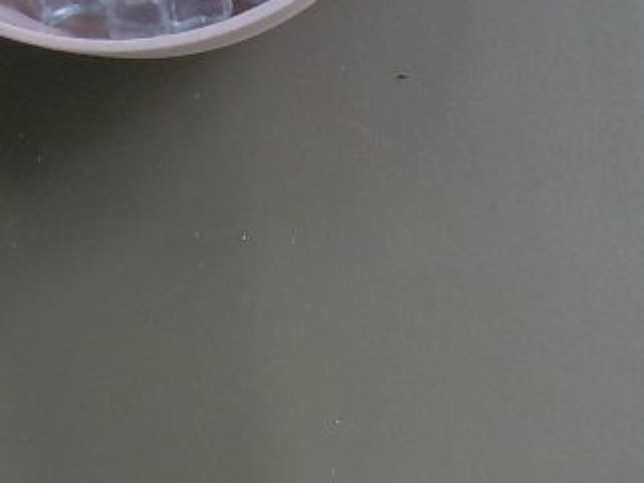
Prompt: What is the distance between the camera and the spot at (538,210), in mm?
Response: 346 millimeters

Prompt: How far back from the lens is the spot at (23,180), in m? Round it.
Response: 0.36 meters

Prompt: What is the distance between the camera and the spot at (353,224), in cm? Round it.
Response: 35 centimeters

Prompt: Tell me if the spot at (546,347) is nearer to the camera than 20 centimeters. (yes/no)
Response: No

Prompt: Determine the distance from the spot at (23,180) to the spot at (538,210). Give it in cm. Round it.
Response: 20 centimeters

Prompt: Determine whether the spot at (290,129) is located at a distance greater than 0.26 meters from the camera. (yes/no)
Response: Yes

